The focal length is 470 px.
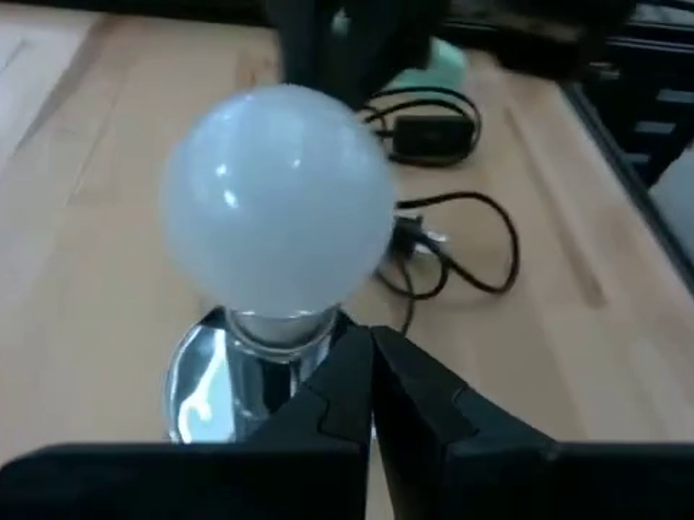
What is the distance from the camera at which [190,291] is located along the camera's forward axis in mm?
245

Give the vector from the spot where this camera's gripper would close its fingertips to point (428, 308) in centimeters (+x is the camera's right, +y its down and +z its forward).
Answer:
(3.9, 0.7, 15.2)

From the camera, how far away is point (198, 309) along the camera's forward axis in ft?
0.78

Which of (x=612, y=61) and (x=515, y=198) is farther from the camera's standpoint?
(x=612, y=61)

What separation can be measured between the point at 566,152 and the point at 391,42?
0.27m

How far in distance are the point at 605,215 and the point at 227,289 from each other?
0.31 m

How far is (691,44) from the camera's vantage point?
19.83 inches

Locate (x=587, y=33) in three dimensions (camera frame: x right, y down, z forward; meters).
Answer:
(0.083, -0.078, 0.165)

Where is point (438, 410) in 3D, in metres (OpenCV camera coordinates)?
(0.013, 0.021, 0.066)

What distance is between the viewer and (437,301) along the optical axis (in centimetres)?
26.6

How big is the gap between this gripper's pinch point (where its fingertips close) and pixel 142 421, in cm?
13.9

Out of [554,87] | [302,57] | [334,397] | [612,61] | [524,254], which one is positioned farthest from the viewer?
[612,61]

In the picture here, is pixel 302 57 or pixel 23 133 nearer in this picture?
pixel 302 57

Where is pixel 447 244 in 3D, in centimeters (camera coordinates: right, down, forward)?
(6.2, -0.9, 29.6)

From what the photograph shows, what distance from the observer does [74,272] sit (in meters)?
0.24

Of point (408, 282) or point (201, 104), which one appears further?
point (201, 104)

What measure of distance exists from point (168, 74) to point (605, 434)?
1.260 feet

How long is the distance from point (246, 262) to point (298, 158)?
0.03m

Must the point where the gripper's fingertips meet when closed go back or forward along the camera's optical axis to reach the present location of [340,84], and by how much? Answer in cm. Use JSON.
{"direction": "forward", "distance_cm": 5.6}

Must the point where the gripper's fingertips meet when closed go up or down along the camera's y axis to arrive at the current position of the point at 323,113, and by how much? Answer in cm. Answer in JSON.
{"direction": "up", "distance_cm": 5.6}

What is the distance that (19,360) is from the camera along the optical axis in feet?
0.68

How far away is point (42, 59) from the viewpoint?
0.36 m

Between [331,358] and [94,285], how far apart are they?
0.20m

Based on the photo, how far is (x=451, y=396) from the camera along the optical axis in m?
0.07

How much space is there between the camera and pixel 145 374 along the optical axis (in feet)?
0.69

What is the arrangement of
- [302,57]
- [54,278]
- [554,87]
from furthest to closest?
1. [554,87]
2. [54,278]
3. [302,57]

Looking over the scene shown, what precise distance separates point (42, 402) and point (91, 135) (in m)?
0.19
